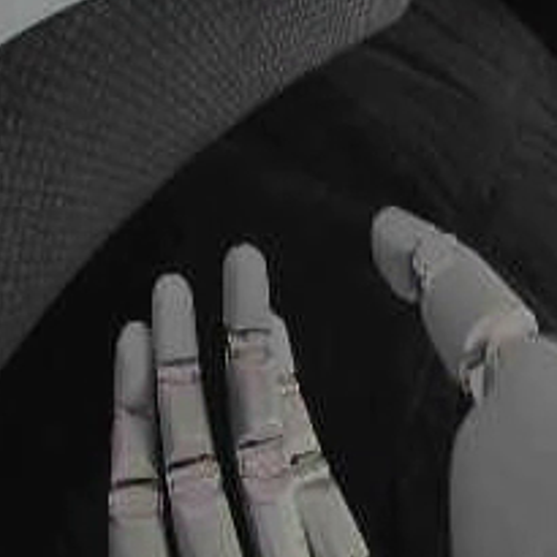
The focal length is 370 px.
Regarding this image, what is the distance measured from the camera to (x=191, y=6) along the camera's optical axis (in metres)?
0.24

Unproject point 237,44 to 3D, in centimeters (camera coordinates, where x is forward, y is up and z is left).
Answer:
(31.1, 16.4, 4.2)

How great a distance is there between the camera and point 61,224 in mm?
238

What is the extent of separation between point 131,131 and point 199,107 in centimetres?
7.8

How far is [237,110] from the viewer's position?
38.0 cm

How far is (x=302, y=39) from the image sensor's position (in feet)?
1.33

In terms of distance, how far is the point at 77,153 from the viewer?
0.730ft

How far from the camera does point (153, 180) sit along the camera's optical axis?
1.039ft

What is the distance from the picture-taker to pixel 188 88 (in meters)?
0.29

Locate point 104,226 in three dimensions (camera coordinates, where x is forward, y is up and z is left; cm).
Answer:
(28.6, 3.6, 14.0)

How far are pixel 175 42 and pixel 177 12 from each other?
1.9cm

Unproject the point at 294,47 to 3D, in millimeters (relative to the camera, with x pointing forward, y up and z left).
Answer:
(403, 212, -9)

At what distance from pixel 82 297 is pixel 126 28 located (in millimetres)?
158

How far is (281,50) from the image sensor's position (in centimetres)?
38.3

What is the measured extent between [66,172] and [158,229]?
11.2cm

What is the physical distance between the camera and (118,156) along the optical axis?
260mm
